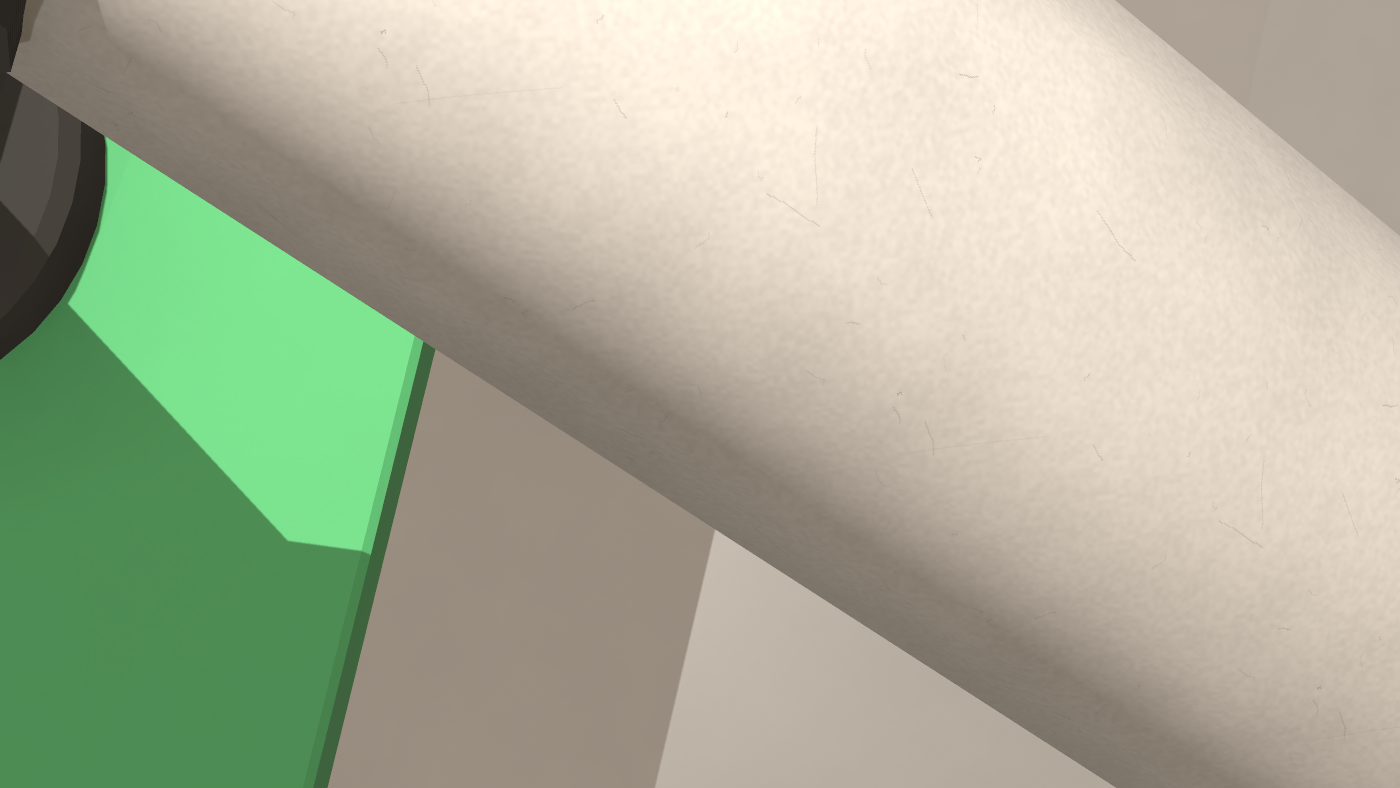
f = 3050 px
(1) What's the distance to the point at (1295, 738) from the camera position (centimetres)? Just the number.
Solution: 29.3
(2) Give me the depth of the point at (43, 134). I need it in centimetres. Just the number.
Solution: 65.5
(3) Give the depth of the point at (837, 485) relative to the camera. I need it in centimetres. Just the number.
Solution: 27.0
(4) How far is the point at (1137, 1) from where the picture was taken (centimetres)? Just the number.
Solution: 159.3
(5) how much further back is the point at (429, 664) compared to the point at (91, 202)
I need it in centimetres. Just the number.
Solution: 87.7
(6) From the viewpoint of this shot, is the point at (777, 777) under 70 centimeters away? True or false?
Solution: False.
